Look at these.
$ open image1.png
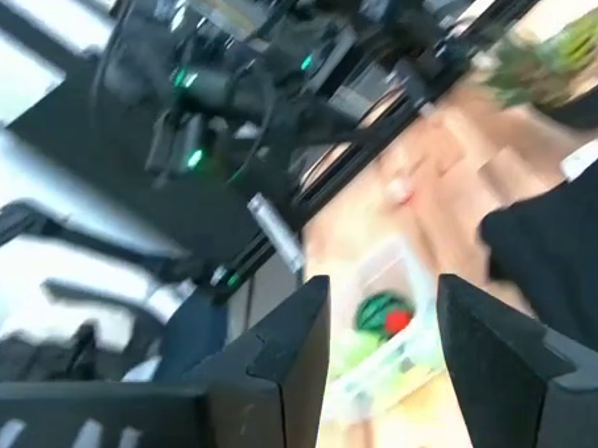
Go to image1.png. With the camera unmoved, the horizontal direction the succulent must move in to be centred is left.
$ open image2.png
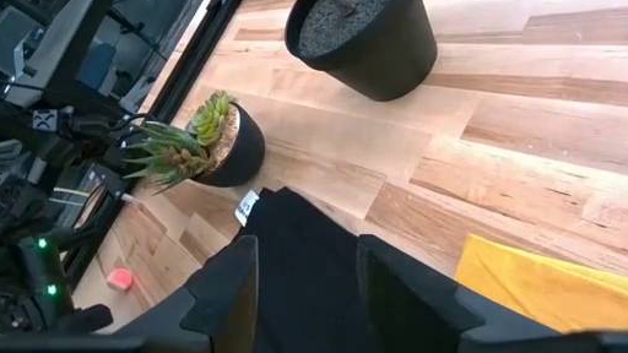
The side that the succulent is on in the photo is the left.
